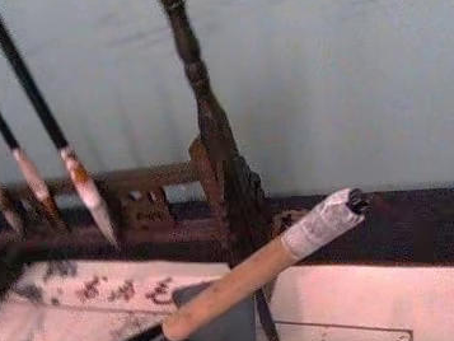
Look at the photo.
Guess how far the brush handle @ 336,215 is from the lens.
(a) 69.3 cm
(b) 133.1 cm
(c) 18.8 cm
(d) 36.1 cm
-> c
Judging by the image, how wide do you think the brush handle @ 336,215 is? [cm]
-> 1.3 cm
